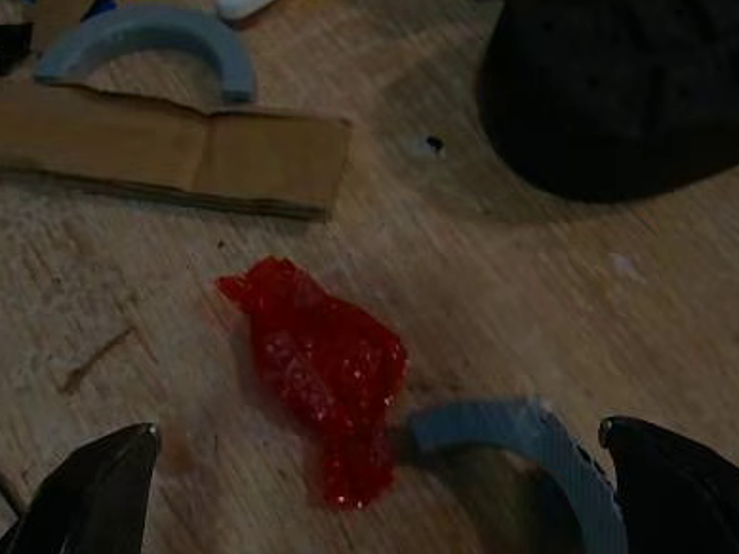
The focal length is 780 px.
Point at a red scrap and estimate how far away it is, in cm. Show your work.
Pixel: (326, 355)
Edge pixels: (277, 259), (392, 472)
Span in the image = sqrt((392 - 277)^2 + (472 - 259)^2) = 242 px
Actual span: about 6.3 cm
Depth = focal length * actual span / span in the image = 780 * 6.3 / 242 = 20.3 cm
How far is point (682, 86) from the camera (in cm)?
18.8
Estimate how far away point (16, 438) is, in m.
0.19
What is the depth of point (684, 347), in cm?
19.2
